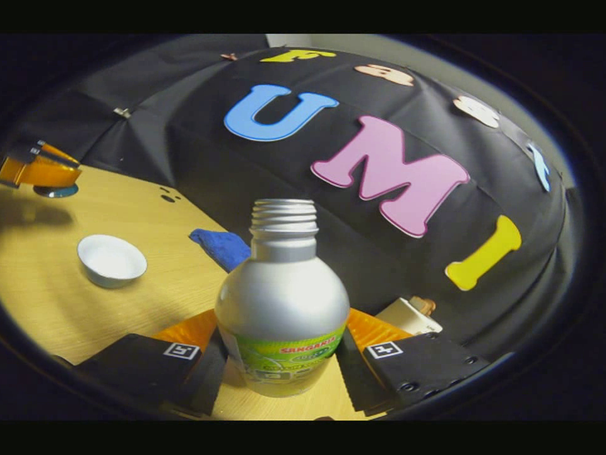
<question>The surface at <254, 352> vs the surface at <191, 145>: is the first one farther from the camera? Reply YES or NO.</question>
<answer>NO</answer>
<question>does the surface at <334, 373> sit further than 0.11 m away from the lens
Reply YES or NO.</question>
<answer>YES</answer>
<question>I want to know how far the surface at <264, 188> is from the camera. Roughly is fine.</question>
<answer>Around 0.53 m.</answer>
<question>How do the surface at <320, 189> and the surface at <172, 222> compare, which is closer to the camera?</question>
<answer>The surface at <172, 222> is closer to the camera.</answer>
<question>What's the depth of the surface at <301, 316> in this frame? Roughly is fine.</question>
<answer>0.07 m.</answer>
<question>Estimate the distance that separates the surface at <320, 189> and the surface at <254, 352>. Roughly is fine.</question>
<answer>About 0.47 m, straight-line.</answer>
